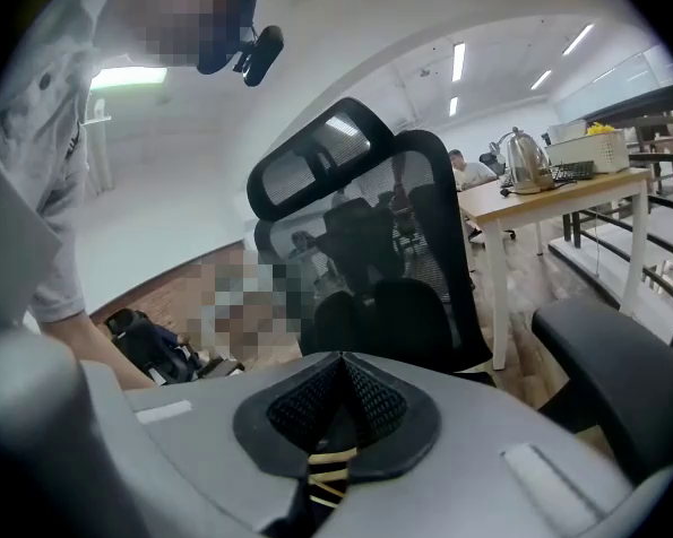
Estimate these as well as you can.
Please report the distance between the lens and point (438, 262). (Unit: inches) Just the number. 11.4
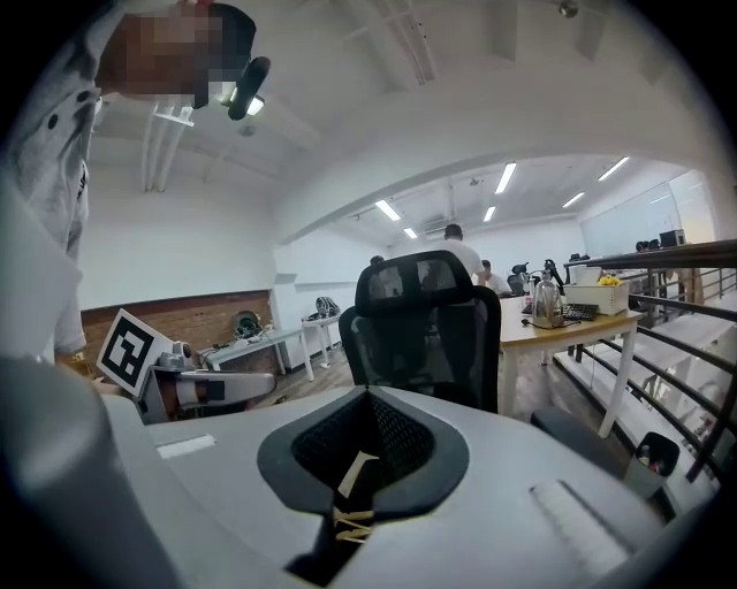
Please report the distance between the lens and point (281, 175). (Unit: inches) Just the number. 92.4
